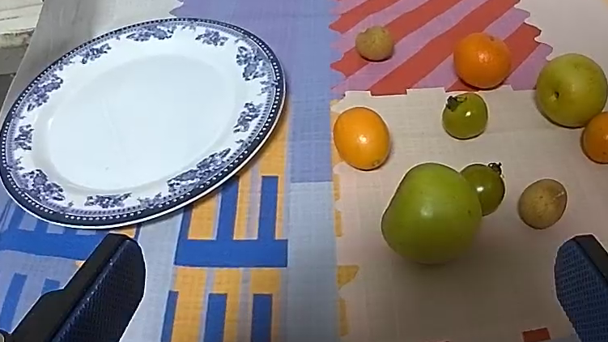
### Relative position in the image: is the large green fruit at (434, 210) right or left of the blue-rimmed white plate at (146, 114)?
right

### Based on the image, is the large green fruit at (434, 210) less than 2.8 centimetres across? Write 1 for yes and 0 for no.
0

### Measured from the camera, is the large green fruit at (434, 210) farther or closer than the blue-rimmed white plate at (146, 114)?
closer

### Looking at the picture, is the large green fruit at (434, 210) down or up from the blue-rimmed white plate at (146, 114)? Just say which.
down

